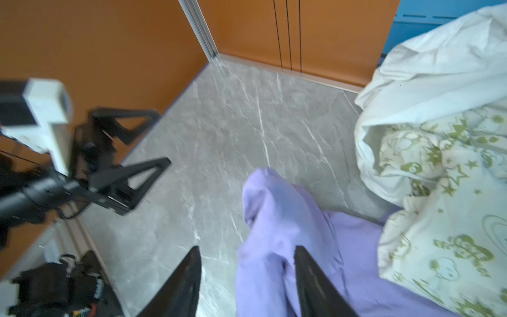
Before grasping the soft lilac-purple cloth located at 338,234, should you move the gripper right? Yes.
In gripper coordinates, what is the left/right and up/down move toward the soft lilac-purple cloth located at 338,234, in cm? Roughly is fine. Right by 17 cm, down by 19 cm.
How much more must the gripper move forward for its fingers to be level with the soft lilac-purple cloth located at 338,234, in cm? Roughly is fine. About 17 cm.
